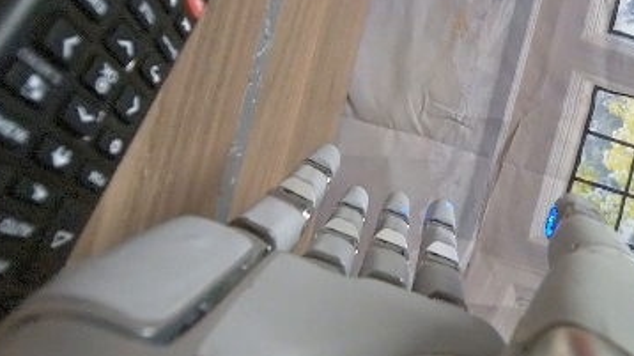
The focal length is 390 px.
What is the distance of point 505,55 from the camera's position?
0.443 metres

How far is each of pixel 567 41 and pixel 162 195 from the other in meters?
0.467

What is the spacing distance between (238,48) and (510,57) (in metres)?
0.365

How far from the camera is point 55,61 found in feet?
0.313

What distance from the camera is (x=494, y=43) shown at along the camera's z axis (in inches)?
17.64

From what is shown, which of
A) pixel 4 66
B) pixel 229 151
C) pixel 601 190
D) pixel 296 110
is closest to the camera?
pixel 4 66

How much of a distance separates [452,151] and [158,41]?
39.0 centimetres

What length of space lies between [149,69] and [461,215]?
39.4cm

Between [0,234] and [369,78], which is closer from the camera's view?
[0,234]

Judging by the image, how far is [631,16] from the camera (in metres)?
0.409

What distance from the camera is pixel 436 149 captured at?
45.7cm

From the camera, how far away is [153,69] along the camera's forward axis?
12.1 centimetres

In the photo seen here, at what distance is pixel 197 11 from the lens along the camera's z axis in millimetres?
132

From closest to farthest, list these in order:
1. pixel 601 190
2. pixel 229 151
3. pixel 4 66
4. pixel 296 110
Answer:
pixel 4 66 → pixel 229 151 → pixel 296 110 → pixel 601 190

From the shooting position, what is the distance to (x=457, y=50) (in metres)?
0.460

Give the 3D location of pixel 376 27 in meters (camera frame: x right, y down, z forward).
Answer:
(0.078, -0.174, 0.492)

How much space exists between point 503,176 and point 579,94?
0.131 m

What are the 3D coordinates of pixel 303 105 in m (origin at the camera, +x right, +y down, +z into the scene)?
(-0.007, -0.054, 0.333)

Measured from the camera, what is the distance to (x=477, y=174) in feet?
1.450

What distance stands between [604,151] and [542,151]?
75mm

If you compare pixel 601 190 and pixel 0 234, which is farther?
pixel 601 190

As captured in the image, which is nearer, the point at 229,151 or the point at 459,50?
the point at 229,151

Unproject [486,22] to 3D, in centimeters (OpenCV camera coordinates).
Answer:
(20.8, -17.8, 45.3)
